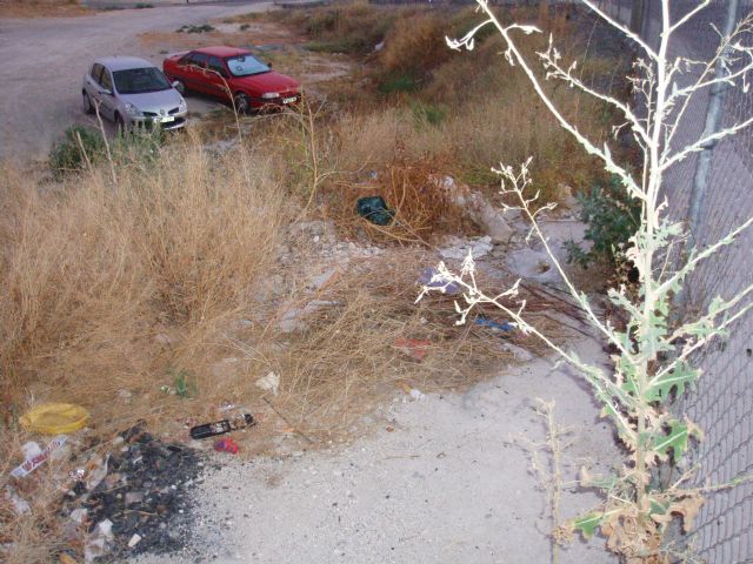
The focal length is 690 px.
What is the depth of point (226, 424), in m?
4.129
